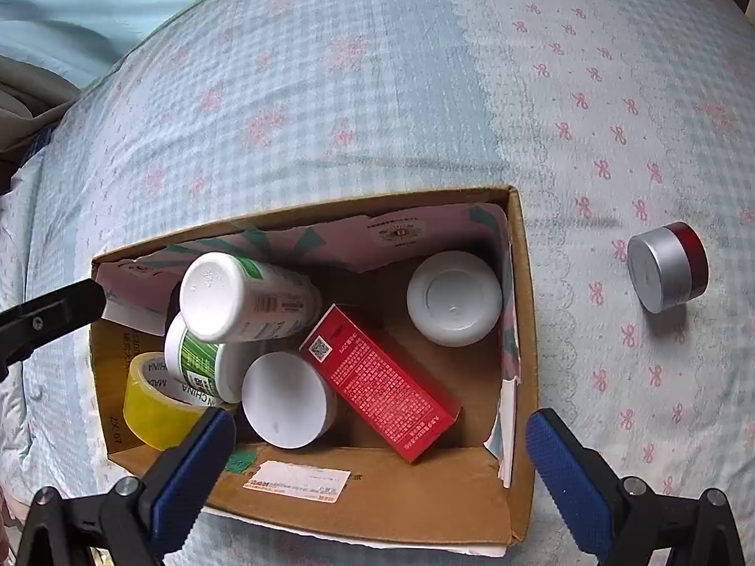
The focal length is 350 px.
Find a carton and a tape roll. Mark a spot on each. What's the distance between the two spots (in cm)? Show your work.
Carton: at (377, 383), depth ≈ 20.5 cm
Tape roll: at (154, 406), depth ≈ 19.6 cm
Difference across the image ≈ 15.6 cm
Depth difference = 20.5 - 19.6 = 0.9 cm
Distance = √(difference across the image² + depth difference²) = √(15.6² + 0.9²) = 15.6 cm
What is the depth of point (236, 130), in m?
0.287
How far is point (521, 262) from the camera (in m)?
0.130
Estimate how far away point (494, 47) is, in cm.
21.5
